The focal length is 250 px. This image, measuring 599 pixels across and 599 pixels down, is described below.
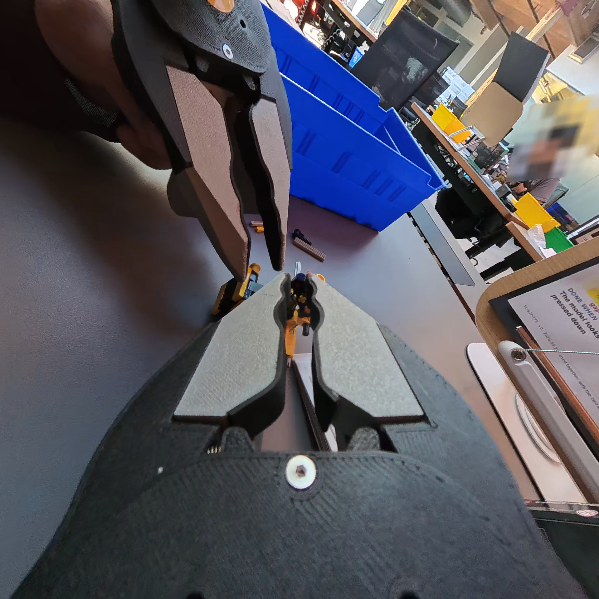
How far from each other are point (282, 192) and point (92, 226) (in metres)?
0.128

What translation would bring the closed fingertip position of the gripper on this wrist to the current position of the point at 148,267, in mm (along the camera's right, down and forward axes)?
(-103, -8, 19)

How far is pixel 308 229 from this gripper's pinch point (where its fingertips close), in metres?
0.160

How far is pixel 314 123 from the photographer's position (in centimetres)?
23.7

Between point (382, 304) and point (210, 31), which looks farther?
point (382, 304)

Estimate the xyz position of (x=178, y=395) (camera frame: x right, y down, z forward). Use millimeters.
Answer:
(-33, 26, 69)

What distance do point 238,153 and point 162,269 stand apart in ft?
0.311

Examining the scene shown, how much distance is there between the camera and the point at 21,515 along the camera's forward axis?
9.5 cm

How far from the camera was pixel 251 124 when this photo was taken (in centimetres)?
14.2

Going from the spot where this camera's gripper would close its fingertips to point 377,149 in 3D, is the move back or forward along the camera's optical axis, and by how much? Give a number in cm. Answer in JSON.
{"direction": "forward", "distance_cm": 11.3}

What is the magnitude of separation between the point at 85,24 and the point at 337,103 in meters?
0.362

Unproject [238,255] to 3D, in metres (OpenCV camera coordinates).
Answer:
(-0.035, -0.025, 0.142)

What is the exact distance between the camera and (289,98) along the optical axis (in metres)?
0.217

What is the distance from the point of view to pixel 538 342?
9.58 inches

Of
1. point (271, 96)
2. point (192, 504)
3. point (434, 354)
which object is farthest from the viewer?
point (434, 354)

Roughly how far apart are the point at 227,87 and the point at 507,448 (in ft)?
1.368

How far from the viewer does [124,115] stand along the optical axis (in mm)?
161

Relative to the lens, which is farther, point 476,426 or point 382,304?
point 382,304

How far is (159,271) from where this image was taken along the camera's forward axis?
0.571 feet

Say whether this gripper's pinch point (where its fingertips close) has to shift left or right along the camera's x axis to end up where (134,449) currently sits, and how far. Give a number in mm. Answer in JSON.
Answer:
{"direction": "left", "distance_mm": 37}

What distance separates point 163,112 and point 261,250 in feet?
0.447

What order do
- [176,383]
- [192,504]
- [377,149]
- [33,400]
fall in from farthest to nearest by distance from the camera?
[377,149] → [33,400] → [176,383] → [192,504]

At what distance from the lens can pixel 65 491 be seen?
104 millimetres

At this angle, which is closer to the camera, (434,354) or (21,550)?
(21,550)

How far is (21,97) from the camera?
0.167 metres

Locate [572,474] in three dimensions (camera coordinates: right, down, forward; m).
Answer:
(0.236, 0.151, 0.217)

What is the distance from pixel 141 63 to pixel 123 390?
5.83 inches
